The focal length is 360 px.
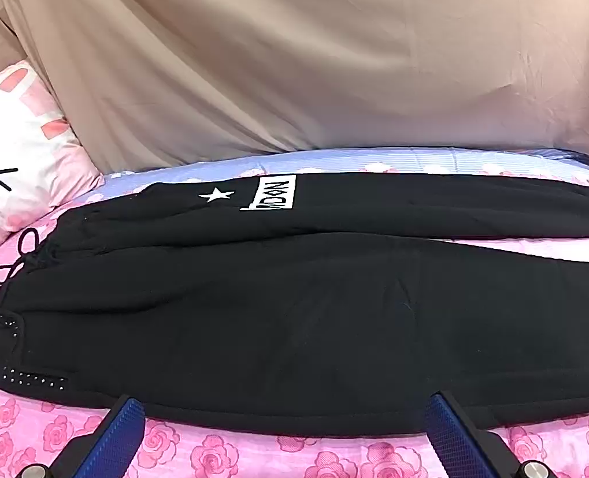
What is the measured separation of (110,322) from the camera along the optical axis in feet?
0.802

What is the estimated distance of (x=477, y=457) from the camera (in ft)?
0.220

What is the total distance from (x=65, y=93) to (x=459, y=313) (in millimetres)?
730

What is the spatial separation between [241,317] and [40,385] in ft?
0.539

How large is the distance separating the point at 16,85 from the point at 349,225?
0.668m

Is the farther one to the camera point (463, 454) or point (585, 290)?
point (585, 290)

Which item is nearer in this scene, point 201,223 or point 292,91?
point 201,223

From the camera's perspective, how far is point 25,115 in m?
0.495

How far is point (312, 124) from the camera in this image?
0.571 m

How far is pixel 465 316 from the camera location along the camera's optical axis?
217mm

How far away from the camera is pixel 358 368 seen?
0.194 meters

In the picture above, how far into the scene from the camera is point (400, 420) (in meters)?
0.161

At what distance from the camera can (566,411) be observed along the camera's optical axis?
5.62 inches

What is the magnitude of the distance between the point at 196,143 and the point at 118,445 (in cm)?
59.7

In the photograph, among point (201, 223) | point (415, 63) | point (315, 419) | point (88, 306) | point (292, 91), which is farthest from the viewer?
point (292, 91)

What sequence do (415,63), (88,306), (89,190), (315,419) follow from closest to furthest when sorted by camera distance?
1. (315,419)
2. (88,306)
3. (415,63)
4. (89,190)

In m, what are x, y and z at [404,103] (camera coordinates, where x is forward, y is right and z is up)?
(0.506, 0.168, 0.215)

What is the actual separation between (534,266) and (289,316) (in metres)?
0.205

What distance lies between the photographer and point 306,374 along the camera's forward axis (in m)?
0.195

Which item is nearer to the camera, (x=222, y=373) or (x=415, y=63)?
(x=222, y=373)

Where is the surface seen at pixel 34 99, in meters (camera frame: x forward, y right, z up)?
(0.513, -0.487, 0.294)

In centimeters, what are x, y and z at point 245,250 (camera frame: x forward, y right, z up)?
(30.5, -4.2, -1.0)

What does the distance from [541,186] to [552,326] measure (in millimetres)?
247
